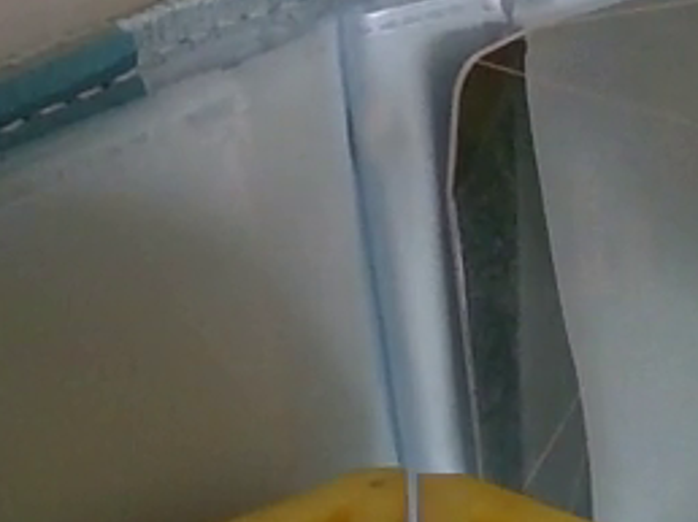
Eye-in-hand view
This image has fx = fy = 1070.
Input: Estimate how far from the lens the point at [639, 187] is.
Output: Depth: 11.1 cm.
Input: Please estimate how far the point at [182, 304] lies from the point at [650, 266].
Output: Straight line: 5.4 cm.
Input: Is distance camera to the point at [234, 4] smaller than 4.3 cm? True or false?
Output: false
